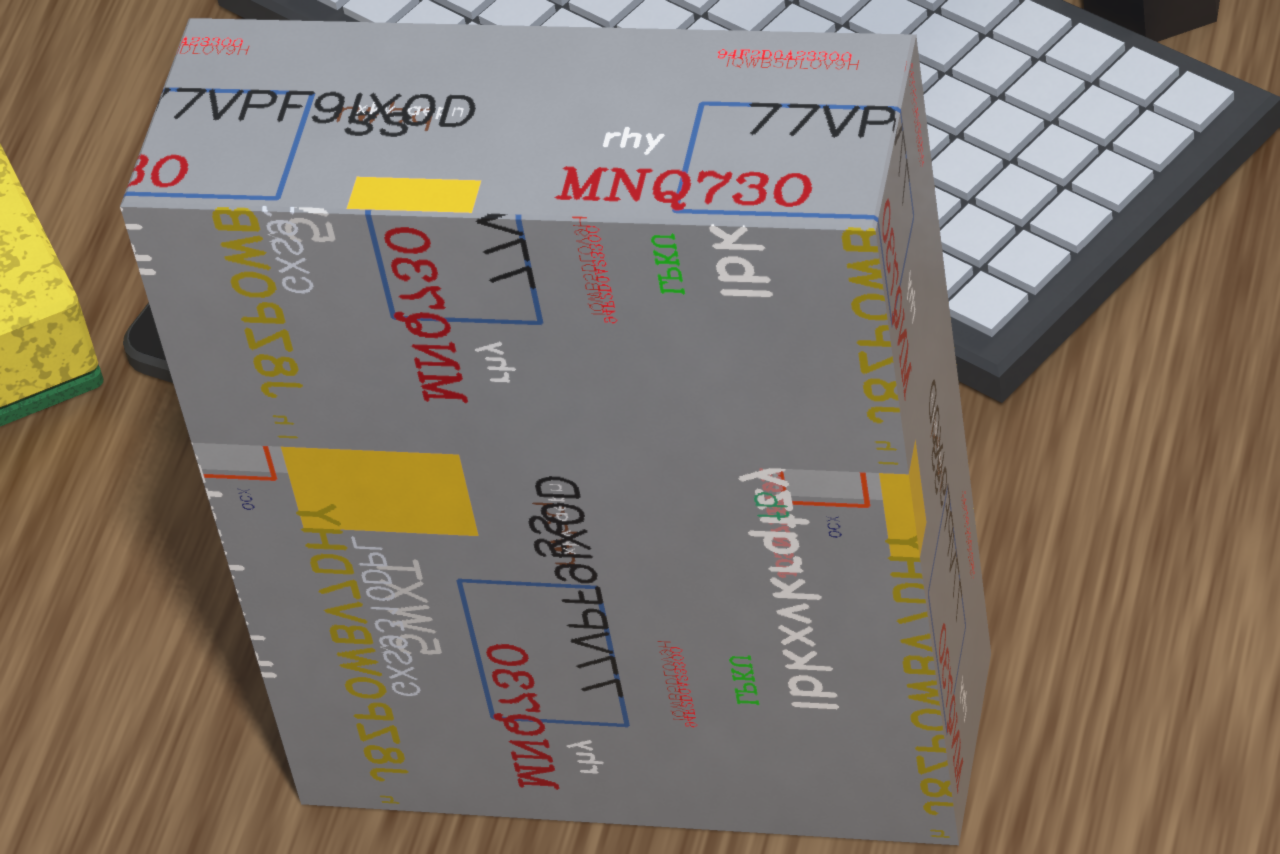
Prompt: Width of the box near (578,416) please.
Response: Roughly 18.7 cm.

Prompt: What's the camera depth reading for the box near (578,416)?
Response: Roughly 102.4 cm.

